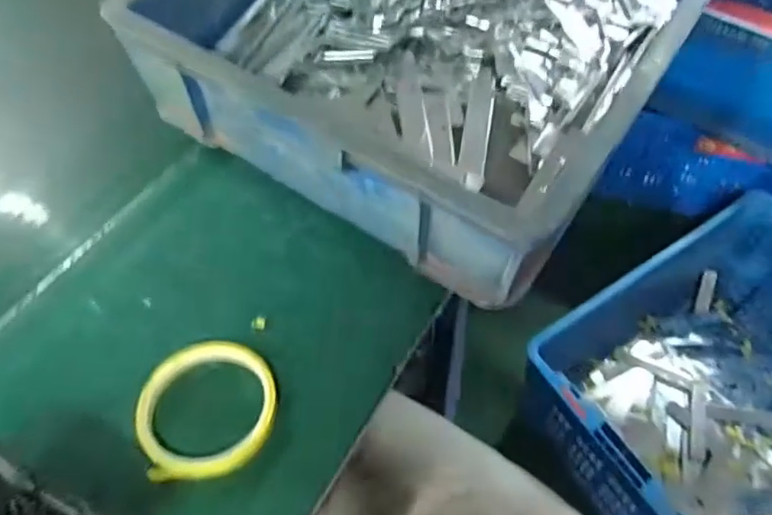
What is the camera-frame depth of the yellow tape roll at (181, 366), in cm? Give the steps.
Edge pixels: (134, 411), (277, 411)
Actual span parallel to the image plane ~ 9.9 cm
Apparent span = 277 - 134 = 143 px
Focal length ~ 590 px
Depth = focal length * actual span / apparent span = 590 * 9.9 / 143 = 40.8 cm
